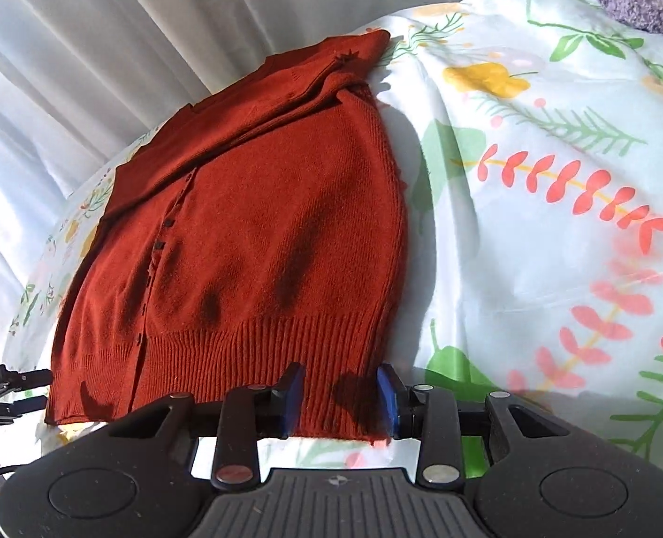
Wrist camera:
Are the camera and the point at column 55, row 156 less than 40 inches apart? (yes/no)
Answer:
yes
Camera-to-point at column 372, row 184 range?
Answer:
8.8 inches
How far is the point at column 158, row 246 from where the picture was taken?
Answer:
11.7 inches
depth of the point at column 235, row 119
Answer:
14.3 inches
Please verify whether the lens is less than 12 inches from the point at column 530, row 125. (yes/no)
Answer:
yes
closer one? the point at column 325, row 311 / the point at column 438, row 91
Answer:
the point at column 325, row 311
